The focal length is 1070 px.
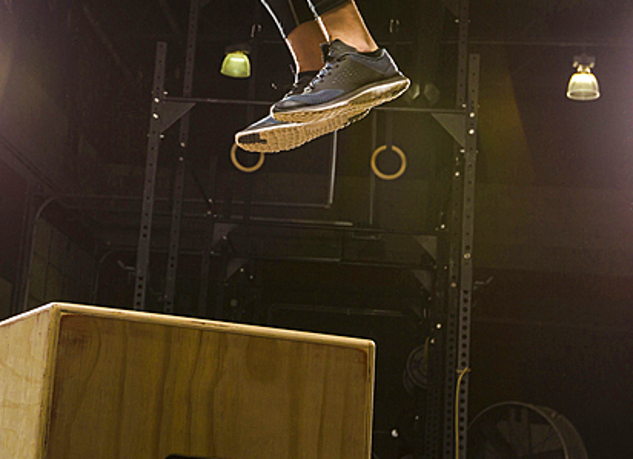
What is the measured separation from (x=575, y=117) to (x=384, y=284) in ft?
20.4

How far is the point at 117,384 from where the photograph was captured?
194 cm

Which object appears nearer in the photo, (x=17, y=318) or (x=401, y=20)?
(x=17, y=318)

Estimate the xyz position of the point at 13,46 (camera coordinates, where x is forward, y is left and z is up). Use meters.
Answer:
(12.18, 3.56, 2.13)

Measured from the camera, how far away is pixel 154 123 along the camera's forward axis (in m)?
7.55

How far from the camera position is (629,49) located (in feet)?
49.8

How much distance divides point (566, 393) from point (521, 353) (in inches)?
29.1

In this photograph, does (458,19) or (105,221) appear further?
(105,221)

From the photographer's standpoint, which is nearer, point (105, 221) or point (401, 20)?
point (401, 20)

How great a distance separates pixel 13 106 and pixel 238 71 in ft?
9.16

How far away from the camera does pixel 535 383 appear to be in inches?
576

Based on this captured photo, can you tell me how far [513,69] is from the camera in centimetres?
1600

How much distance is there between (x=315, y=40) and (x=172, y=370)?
2.73 feet

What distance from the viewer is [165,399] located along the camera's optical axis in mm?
1990

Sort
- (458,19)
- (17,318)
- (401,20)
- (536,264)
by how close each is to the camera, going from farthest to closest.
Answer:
(536,264), (401,20), (458,19), (17,318)

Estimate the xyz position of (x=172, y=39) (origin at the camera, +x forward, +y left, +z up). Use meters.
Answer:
(15.58, 2.13, 2.82)

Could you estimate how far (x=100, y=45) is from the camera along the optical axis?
51.9 ft

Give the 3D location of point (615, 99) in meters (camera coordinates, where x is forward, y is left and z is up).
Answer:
(15.89, -4.36, 1.93)

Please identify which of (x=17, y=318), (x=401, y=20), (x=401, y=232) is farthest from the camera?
(x=401, y=20)

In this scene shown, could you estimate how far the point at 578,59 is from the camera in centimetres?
1296

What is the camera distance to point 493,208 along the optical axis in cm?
1581

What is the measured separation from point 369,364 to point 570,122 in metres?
14.4

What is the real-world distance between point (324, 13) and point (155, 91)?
5.52m
